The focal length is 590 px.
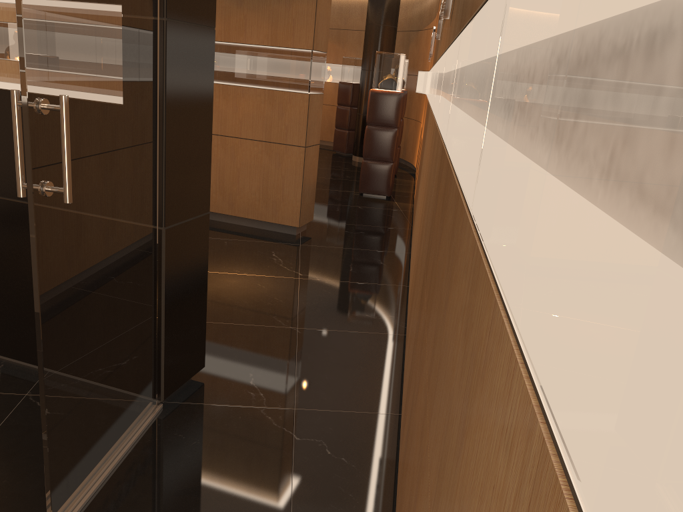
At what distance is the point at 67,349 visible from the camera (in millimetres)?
2022

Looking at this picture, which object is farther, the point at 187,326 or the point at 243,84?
the point at 243,84

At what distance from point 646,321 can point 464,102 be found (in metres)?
1.37

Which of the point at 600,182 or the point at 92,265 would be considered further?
the point at 92,265

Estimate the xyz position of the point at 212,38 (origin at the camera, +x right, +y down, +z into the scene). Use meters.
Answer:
(-0.60, -1.01, 2.74)

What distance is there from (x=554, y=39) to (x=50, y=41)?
1612 mm

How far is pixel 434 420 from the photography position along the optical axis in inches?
47.3

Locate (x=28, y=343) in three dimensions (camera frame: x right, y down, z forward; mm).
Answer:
(-1631, 453, 3081)

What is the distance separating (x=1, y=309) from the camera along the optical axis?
3.08 metres

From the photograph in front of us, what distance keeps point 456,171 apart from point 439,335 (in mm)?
455

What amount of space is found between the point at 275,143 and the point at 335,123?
7024mm

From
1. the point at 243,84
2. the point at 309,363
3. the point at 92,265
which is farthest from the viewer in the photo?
the point at 243,84

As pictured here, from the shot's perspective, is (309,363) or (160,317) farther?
(309,363)

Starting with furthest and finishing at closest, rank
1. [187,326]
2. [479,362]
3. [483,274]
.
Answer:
[187,326], [483,274], [479,362]

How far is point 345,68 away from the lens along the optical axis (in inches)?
488

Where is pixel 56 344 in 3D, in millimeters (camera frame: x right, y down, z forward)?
(-942, 292, 1953)

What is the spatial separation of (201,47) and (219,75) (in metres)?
3.49

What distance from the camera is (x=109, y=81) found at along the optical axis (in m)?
2.07

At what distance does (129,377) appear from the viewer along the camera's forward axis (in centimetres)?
255

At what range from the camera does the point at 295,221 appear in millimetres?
6131

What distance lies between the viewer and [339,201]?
26.5ft

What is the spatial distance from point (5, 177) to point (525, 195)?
9.51ft

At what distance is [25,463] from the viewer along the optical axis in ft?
8.08
